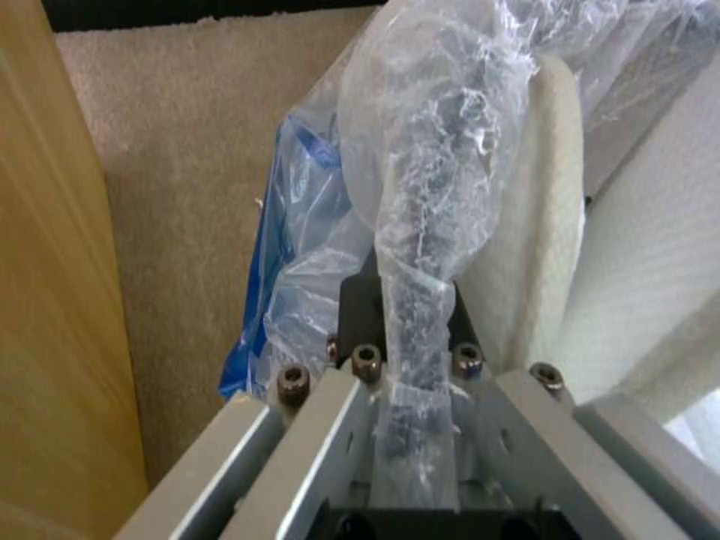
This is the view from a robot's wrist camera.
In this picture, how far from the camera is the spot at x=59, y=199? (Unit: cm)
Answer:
25.6 cm.
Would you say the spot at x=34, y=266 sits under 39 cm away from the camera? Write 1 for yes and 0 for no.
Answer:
1
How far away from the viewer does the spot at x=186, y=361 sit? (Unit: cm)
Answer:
38.0 cm.
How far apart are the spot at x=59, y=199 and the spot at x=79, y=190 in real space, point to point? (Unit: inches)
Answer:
3.0 in.
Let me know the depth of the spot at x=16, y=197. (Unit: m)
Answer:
0.186 m.
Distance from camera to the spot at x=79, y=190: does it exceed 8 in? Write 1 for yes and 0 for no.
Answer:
1
